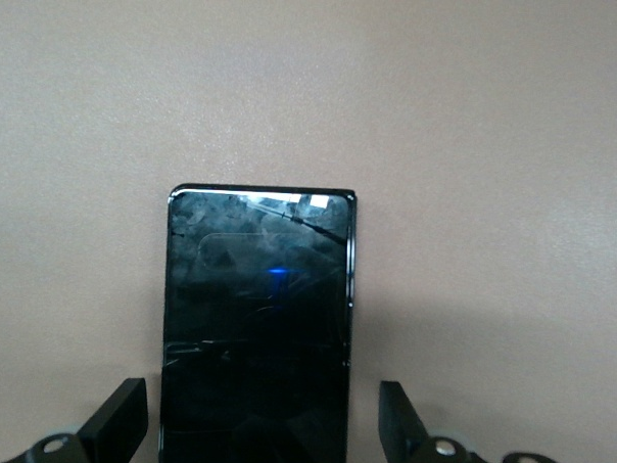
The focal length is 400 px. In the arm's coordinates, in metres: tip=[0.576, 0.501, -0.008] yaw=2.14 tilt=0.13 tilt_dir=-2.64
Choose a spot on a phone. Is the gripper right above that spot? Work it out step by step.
Phone: pixel (257, 337)
Spot straight below the gripper: (266, 390)
Gap right in the picture ~ -0.002 m
Gap up in the picture ~ 0.025 m
Picture right, in the arm's axes = (cos(yaw), sin(yaw)) = (cos(2.14), sin(2.14)) = (-0.539, 0.842)
Picture up, in the arm's axes = (-sin(yaw), cos(yaw)) = (-0.842, -0.539)
Move = gap right * picture right + gap up * picture up = -0.002 * (-0.539, 0.842) + 0.025 * (-0.842, -0.539) = (-0.020, -0.015) m
Target = tip + move = (0.576, 0.501) + (-0.020, -0.015) = (0.556, 0.486) m
Length of the move = sqrt((-0.020)**2 + (-0.015)**2) = 0.025 m
Lined up (within 0.02 m)? 0.025 >= 0.02, so no
